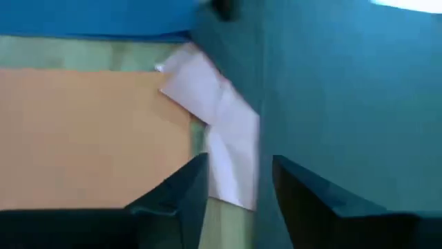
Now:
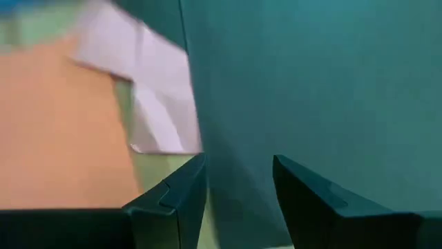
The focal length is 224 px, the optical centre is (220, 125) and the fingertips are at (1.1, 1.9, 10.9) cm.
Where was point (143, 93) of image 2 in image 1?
[214, 137]
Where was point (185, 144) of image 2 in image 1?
[241, 196]
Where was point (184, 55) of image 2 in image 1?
[255, 117]
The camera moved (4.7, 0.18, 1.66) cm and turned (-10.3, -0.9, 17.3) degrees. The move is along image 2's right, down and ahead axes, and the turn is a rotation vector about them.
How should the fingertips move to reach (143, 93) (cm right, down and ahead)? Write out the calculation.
In image 1: (214, 137)
Lens distortion: small
With the camera's turn undone = (214, 137) rotated by (10.3, 0.9, -17.3) degrees = (215, 98)
Disparity in x = 215 − 143 = 72 px
Pixels from centre = 215 − 220 = -5 px
Depth = (focal length × move right − pixels from centre × move ahead) / disparity = (224 × 4.7 − (-5) × 1.66) / 72 = (1052.8 − (-8.3)) / 72 = 1061.1 / 72 = 14.7 cm
Right of the camera = (x − centre x) × depth / focal length = (143 − 220) × 14.7 / 224 = -5.1 cm
Down from the camera = (y − centre y) × depth / focal length = (93 − 125) × 14.7 / 224 = -2.1 cm
From the fingertips = (right, down, depth) − fingertips = (-5.1, -2.1, 14.7) − (1.1, 1.9, 10.9) = (-6.2, -4.0, 3.8) cm
Between the fingers? no
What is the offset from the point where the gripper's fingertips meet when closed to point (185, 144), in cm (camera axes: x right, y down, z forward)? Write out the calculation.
In image 1: (241, 196)
Lens distortion: small
With the camera's turn undone = (241, 196) rotated by (10.3, 0.9, -17.3) degrees = (257, 145)
Disparity in x = 257 − 185 = 72 px
Pixels from centre = 257 − 220 = 37 px
Depth = (focal length × move right − pixels from centre × move ahead) / disparity = (224 × 4.7 − 37 × 1.66) / 72 = (1052.8 − 61.42) / 72 = 991.38 / 72 = 13.8 cm
Right of the camera = (x − centre x) × depth / focal length = (185 − 220) × 13.8 / 224 = -2.2 cm
Down from the camera = (y − centre y) × depth / focal length = (144 − 125) × 13.8 / 224 = 1.2 cm
From the fingertips = (right, down, depth) − fingertips = (-2.2, 1.2, 13.8) − (1.1, 1.9, 10.9) = (-3.3, -0.7, 2.9) cm
Between the fingers? no
